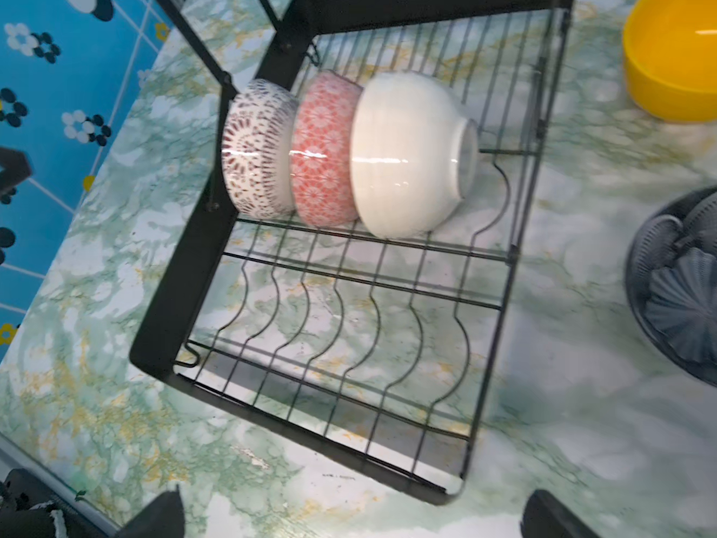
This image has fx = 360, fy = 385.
Are my jaws positioned on the right of the yellow bowl at pixel (x=714, y=45)? Answer yes or no.
Answer: No.
Could the fingertips reach the cream-white bowl at pixel (x=415, y=132) by traveling at most 380 mm in a straight line? Answer yes or no.
Answer: Yes.
I need the pink-red bowl at pixel (x=320, y=144) at the yellow bowl at pixel (x=714, y=45). Do I move it left or right in the picture?
Answer: Right.
Is the dish rack at pixel (x=331, y=331) located right or left of the gripper in the camera view?
Answer: Left.
